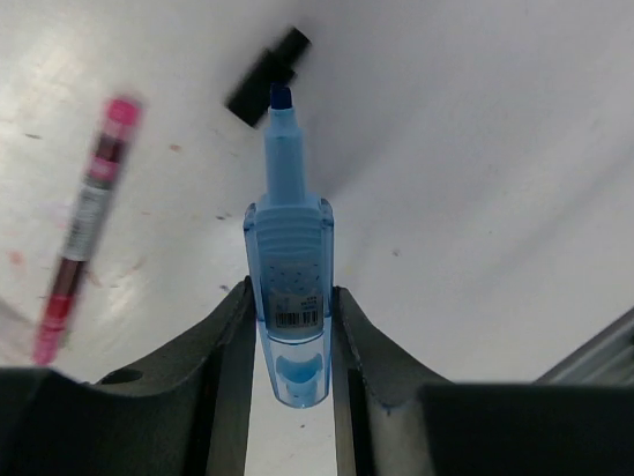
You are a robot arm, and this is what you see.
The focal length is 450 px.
camera-to-surface at (114, 140) distance:
6 inches
the surface at (146, 120) z-depth:
6 inches
the surface at (449, 334) vs the surface at (213, 213) closest:
The surface at (213, 213)
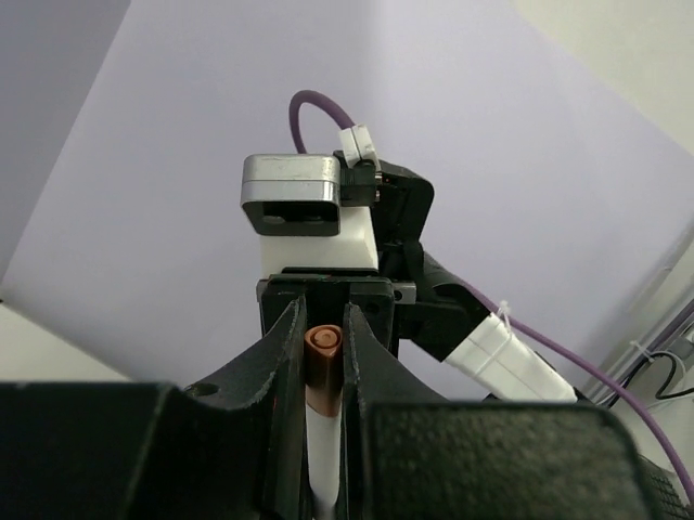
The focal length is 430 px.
camera-to-surface at (232, 50) distance:
27 inches
the surface at (267, 117) z-depth:
28 inches
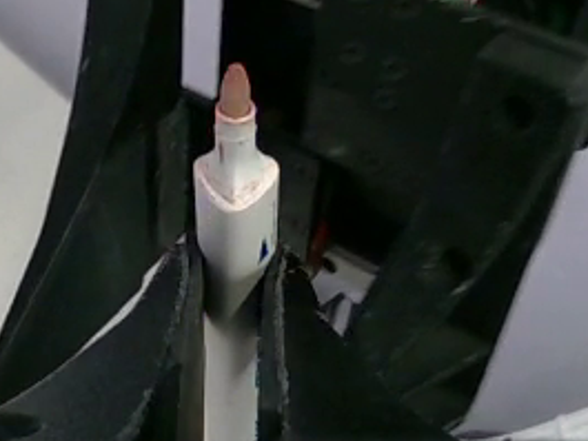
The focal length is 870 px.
camera-to-surface at (584, 202) distance:
29 inches
the surface at (533, 160) z-depth:
6 inches
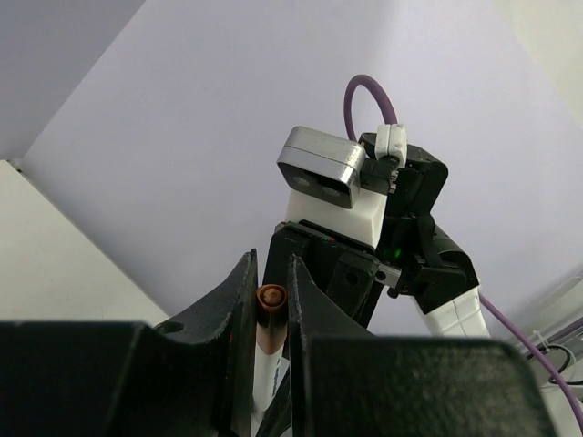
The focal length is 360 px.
camera-to-surface at (558, 55) distance:
26 inches
the surface at (123, 237) z-depth:
31 inches
